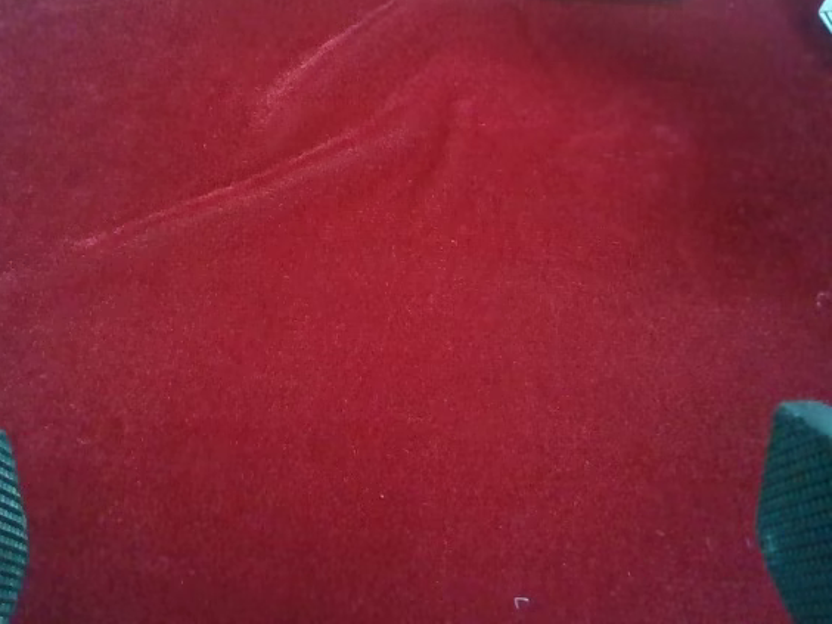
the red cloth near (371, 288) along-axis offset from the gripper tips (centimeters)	28
